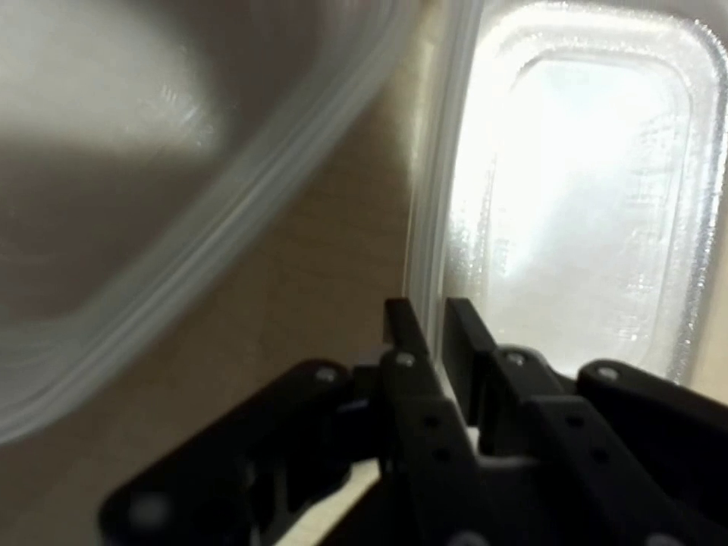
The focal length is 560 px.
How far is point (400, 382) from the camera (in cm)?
11.7
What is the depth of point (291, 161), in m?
0.21
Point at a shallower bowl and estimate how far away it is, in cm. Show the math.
Pixel: (588, 227)
Edge pixels: (431, 155), (725, 200)
Size in pixels = √((725 - 431)² + (200 - 155)²) = 297 px
Real size ≈ 12.5 cm
Depth = focal length · real size / size in pixels = 560 · 12.5 / 297 = 23.6 cm
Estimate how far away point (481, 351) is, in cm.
13.5
